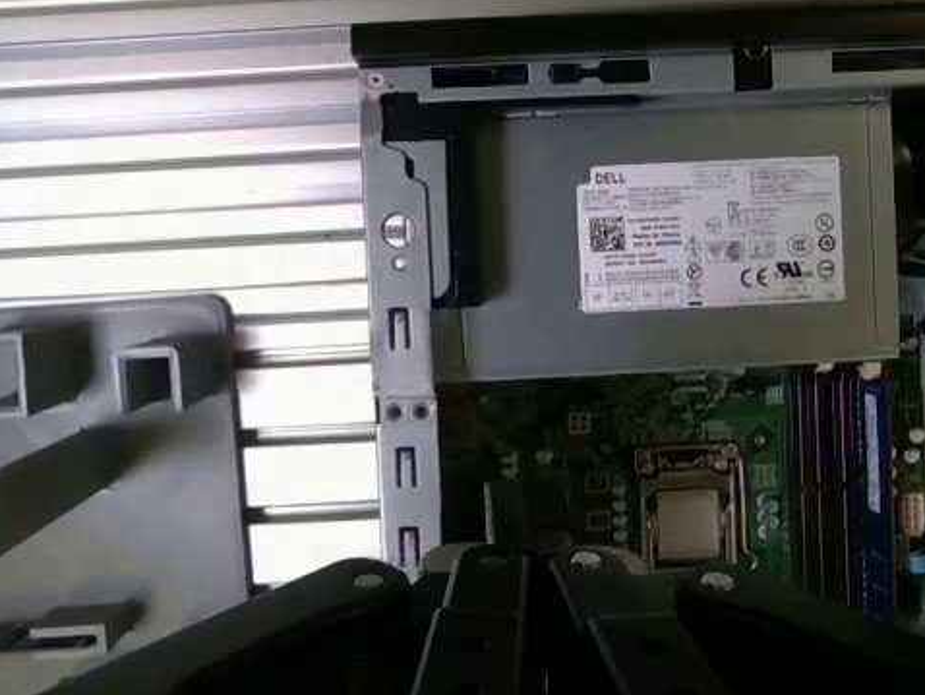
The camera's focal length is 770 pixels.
Prompt: In this image, is the white label near (745, 231) narrower than 18 millimeters? (Y/N)
Response: N.

Prompt: What does the white label near (745, 231) measure lengthwise, in millimetres? Answer in a sentence.
Response: I'd guess 77 millimeters.

